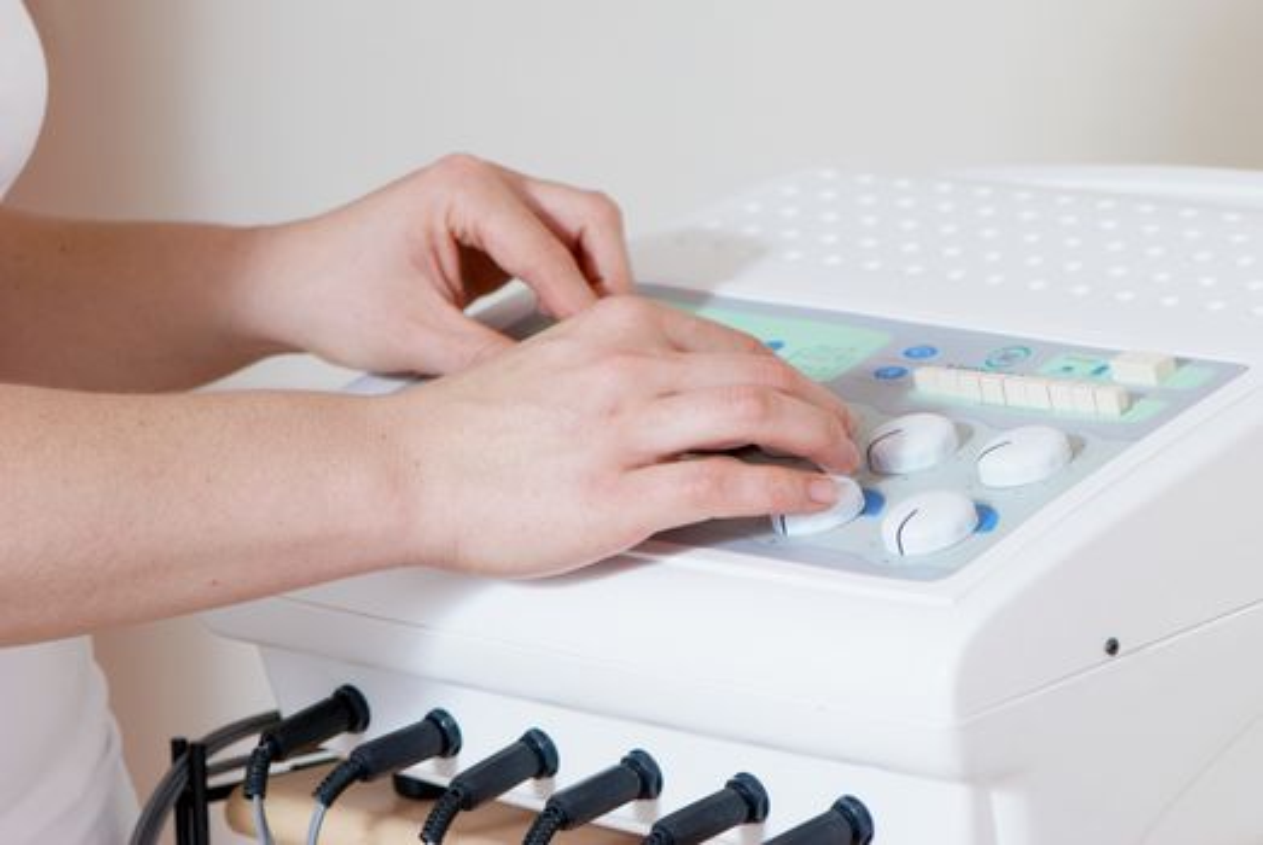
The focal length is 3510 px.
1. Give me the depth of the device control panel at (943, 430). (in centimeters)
141.0 cm
